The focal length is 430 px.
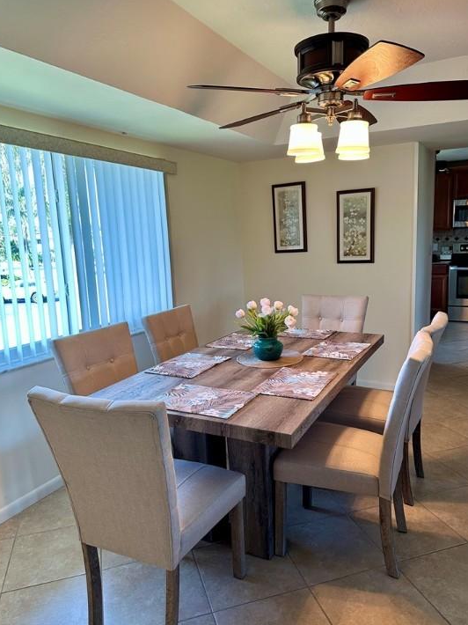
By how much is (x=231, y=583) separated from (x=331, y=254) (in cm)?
306

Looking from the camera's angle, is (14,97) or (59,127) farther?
(59,127)

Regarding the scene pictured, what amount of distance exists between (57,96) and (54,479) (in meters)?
2.17

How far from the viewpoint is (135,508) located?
4.66 ft

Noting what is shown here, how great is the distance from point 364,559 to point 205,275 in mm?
2735

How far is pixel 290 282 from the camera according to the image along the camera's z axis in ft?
14.7

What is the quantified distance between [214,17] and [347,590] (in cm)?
263

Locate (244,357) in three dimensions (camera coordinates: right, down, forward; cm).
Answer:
(6, 27, 254)

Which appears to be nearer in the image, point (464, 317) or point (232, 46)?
point (232, 46)

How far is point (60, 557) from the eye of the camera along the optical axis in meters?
2.07

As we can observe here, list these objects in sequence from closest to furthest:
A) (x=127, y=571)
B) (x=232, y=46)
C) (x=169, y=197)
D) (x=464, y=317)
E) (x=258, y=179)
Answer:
(x=127, y=571) → (x=232, y=46) → (x=169, y=197) → (x=258, y=179) → (x=464, y=317)

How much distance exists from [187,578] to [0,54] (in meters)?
2.27

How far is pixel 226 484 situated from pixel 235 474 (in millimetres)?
96

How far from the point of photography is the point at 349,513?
2285 mm

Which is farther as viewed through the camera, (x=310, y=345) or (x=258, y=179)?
(x=258, y=179)

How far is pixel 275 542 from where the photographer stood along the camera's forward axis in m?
1.99

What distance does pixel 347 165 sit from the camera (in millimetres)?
3982

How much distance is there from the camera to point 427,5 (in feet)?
6.63

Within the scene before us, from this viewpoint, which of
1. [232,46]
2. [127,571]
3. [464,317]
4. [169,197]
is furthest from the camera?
[464,317]

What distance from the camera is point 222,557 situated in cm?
201

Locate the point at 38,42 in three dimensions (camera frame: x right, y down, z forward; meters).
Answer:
(-0.75, -1.03, 1.68)

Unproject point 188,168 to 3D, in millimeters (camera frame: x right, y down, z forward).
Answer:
(-393, -1251, 3796)

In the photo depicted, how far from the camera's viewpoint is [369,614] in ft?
5.43
